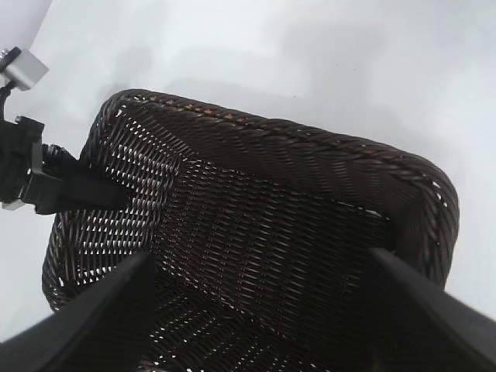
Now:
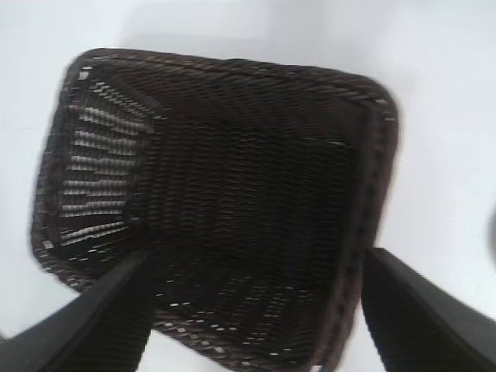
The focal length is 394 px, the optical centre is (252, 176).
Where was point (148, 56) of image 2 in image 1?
[187, 104]
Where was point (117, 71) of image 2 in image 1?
[154, 114]
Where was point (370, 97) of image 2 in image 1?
[424, 179]
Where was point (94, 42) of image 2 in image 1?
[134, 77]
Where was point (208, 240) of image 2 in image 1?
[225, 298]
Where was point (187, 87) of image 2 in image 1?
[224, 139]
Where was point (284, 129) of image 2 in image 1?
[319, 190]
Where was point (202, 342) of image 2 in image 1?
out of view
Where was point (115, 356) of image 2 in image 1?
on the gripper
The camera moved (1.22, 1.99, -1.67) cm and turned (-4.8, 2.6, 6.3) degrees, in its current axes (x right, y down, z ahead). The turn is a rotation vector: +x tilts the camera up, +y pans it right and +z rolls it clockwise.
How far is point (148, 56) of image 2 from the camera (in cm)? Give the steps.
Same point in image 1: (187, 104)
Lens distortion: small
Corrected for the turn = (187, 104) rotated by (4.8, -2.6, -6.3) degrees = (158, 77)
Shift in y = 77 - 56 = 21 px
Pixels from centre = 77 - 176 = -99 px
Depth = (focal length * move down - pixels from centre * move ahead) / shift = (394 * 1.99 - (-99) * (-1.67)) / 21 = (784.06 - 165.33) / 21 = 618.73 / 21 = 29.5 cm
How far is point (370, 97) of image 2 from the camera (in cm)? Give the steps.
Same point in image 1: (424, 179)
Lens distortion: small
Corrected for the turn = (424, 179) rotated by (4.8, -2.6, -6.3) degrees = (401, 129)
Shift in y = 129 - 97 = 32 px
Pixels from centre = 129 - 176 = -47 px
Depth = (focal length * move down - pixels from centre * move ahead) / shift = (394 * 1.99 - (-47) * (-1.67)) / 32 = (784.06 - 78.49) / 32 = 705.57 / 32 = 22.0 cm
